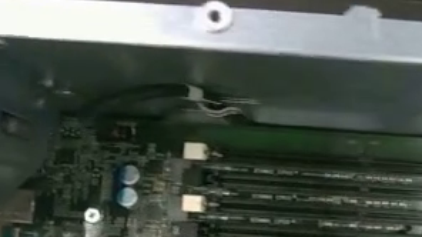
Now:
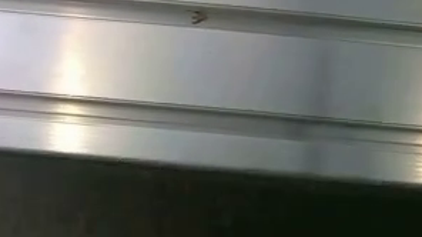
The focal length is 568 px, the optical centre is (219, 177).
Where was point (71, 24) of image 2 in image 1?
out of view
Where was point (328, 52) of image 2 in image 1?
out of view
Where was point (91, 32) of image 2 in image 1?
out of view
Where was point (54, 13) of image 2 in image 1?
out of view
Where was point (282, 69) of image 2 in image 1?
out of view
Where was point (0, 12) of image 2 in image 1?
out of view
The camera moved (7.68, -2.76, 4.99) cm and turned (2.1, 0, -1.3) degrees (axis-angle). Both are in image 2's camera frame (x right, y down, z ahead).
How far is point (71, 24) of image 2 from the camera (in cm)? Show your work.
Match in image 1: out of view, so can't triangulate
Depth ~ 22.0 cm
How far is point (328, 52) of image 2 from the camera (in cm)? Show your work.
Match in image 1: out of view, so can't triangulate
Depth ~ 22.2 cm
